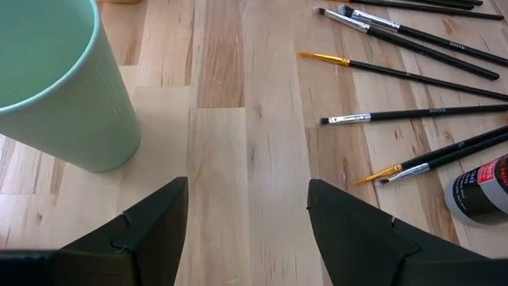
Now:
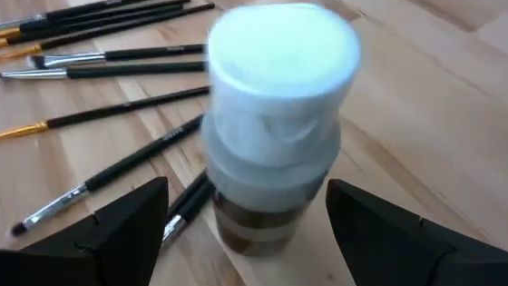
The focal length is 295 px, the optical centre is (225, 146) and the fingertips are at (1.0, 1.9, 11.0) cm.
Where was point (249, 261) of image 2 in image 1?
[466, 222]
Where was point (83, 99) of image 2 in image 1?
[372, 53]
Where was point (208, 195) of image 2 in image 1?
[450, 161]
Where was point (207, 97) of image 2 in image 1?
[467, 95]
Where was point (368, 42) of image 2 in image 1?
out of view
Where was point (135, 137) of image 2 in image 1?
[404, 99]
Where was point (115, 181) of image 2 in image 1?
[384, 121]
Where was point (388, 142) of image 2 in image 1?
out of view
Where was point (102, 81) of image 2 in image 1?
[388, 45]
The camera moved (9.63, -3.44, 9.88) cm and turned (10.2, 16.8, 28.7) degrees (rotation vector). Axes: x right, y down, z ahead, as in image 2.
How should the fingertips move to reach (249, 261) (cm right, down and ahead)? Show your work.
Match in image 1: (466, 222)
Lens distortion: small
Without the rotation = (466, 222) rotated by (-10.2, -16.8, -28.7) degrees = (370, 170)
Shift in x = 370 - 249 = 121 px
Pixels from centre = 370 - 225 = 145 px
Depth = (focal length * move right - pixels from centre * move ahead) / shift = (295 * 9.63 - 145 * 9.88) / 121 = (2840.85 - 1432.6) / 121 = 1408.25 / 121 = 11.6 cm
Right of the camera = (x - centre x) * depth / focal length = (249 - 225) * 11.6 / 295 = 0.9 cm
Down from the camera = (y - centre y) * depth / focal length = (261 - 146) * 11.6 / 295 = 4.5 cm
Offset = (right, down, depth) - fingertips = (0.9, 4.5, 11.6) - (1.0, 1.9, 11.0) = (-0.1, 2.6, 0.6) cm
Would the fingertips close on that exact spot? no
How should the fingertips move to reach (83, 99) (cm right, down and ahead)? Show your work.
Match in image 1: (372, 53)
Lens distortion: small
Without the rotation = (372, 53) rotated by (-10.2, -16.8, -28.7) degrees = (232, 79)
Shift in x = 232 - 83 = 149 px
Pixels from centre = 232 - 225 = 7 px
Depth = (focal length * move right - pixels from centre * move ahead) / shift = (295 * 9.63 - 7 * 9.88) / 149 = (2840.85 - 69.16) / 149 = 2771.69 / 149 = 18.6 cm
Right of the camera = (x - centre x) * depth / focal length = (83 - 225) * 18.6 / 295 = -9.0 cm
Down from the camera = (y - centre y) * depth / focal length = (99 - 146) * 18.6 / 295 = -3.0 cm
Offset = (right, down, depth) - fingertips = (-9.0, -3.0, 18.6) - (1.0, 1.9, 11.0) = (-10.0, -4.9, 7.6) cm
Would the fingertips close on that exact spot? no
